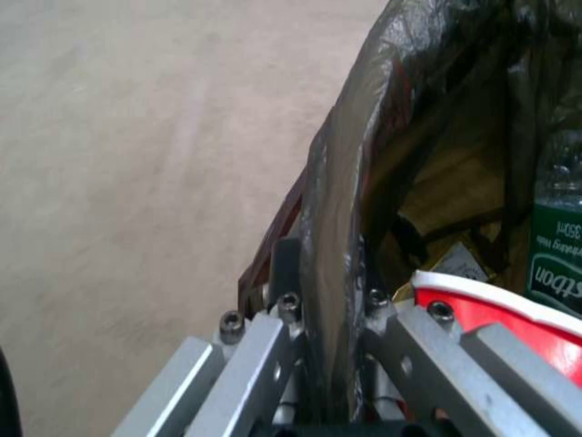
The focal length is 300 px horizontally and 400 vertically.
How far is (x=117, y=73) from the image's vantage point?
2.217ft

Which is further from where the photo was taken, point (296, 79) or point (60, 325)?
point (296, 79)

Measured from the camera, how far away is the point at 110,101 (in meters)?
0.622

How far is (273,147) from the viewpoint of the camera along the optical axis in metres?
0.574

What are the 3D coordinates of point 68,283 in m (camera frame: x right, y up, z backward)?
(-0.295, -0.064, -0.393)

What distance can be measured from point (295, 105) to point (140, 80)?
35.2 cm

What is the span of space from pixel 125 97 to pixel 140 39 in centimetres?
20.0

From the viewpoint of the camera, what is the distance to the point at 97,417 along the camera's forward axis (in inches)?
12.50

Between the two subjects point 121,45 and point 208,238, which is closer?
point 208,238

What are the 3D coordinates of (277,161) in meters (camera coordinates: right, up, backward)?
(-0.024, 0.079, -0.552)

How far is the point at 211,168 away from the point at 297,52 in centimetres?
39.6

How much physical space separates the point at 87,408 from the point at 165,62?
1.940 ft

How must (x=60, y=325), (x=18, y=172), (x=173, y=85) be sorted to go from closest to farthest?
(x=60, y=325), (x=18, y=172), (x=173, y=85)

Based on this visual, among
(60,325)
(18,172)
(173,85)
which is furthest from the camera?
(173,85)

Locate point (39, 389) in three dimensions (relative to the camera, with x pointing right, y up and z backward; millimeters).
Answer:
(-277, -141, -326)

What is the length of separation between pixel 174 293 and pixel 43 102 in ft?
1.572

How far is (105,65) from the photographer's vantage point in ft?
2.267

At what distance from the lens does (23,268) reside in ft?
1.311

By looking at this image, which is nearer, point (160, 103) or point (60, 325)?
point (60, 325)

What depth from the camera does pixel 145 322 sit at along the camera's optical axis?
1.226 feet

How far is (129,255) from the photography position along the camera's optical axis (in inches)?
16.63

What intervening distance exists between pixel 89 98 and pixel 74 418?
0.505m

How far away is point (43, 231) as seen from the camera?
43.6cm
